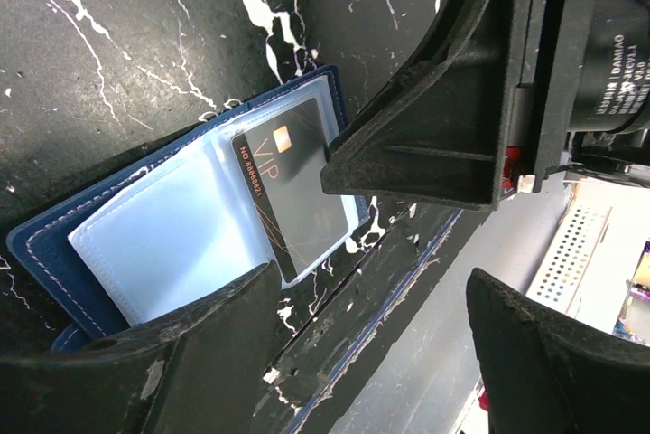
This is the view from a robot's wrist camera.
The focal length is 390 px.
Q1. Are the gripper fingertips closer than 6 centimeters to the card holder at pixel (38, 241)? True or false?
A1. false

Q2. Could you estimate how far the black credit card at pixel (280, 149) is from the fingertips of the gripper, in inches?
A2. 3

